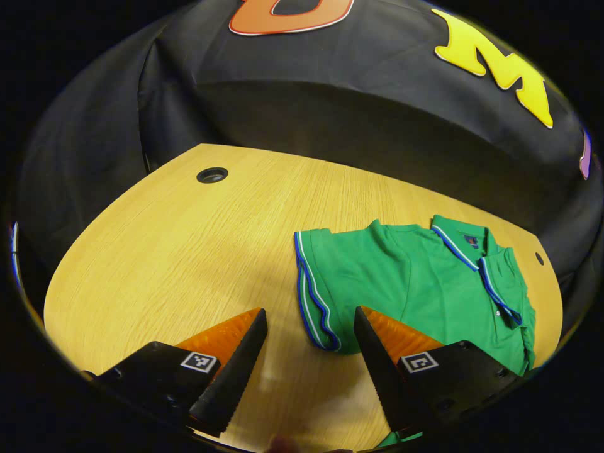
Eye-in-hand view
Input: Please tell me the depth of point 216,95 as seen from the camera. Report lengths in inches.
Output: That's 12.0 in.
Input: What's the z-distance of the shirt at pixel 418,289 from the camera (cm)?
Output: The camera is 18.2 cm from the shirt at pixel 418,289.
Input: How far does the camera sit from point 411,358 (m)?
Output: About 0.062 m from the camera.
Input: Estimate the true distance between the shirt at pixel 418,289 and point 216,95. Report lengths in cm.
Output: approx 50.8 cm
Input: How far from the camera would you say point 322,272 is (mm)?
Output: Point 322,272 sits about 191 mm away.
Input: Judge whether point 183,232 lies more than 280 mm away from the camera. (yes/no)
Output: no
